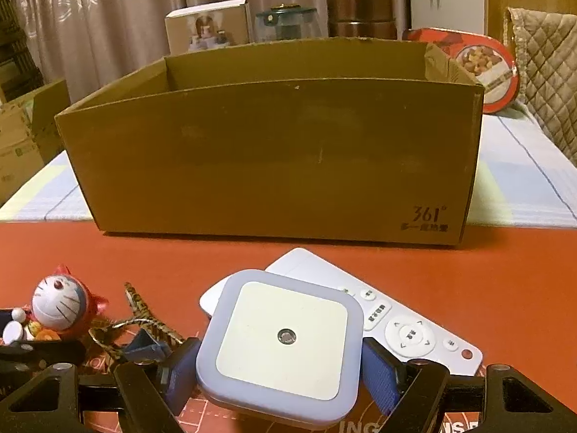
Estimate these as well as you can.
Verify: width of the square night light > 8 cm?
A) Yes
B) No
-> B
How far from the camera would you say the white remote is?
A) 20.3 cm
B) 5.9 cm
C) 37.5 cm
D) 11.0 cm
-> A
Depth of the cardboard box from the viewer?
A) 24.6 cm
B) 6.2 cm
C) 3.1 cm
D) 12.3 cm
-> A
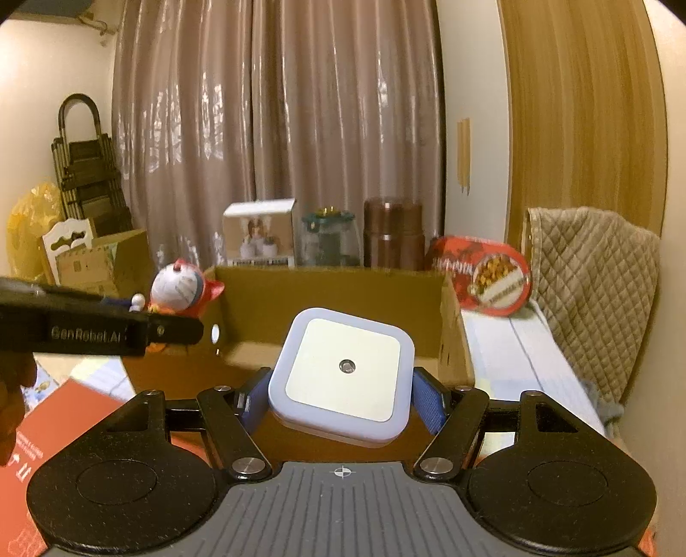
Verify: width of the square white night light > 9 cm?
A) No
B) Yes
-> A
How far from the camera would you say the square white night light is?
A) 45.6 cm
B) 24.4 cm
C) 13.0 cm
-> C
Depth of the cardboard box from the viewer?
A) 42.5 cm
B) 20.2 cm
C) 9.6 cm
D) 89.5 cm
-> A
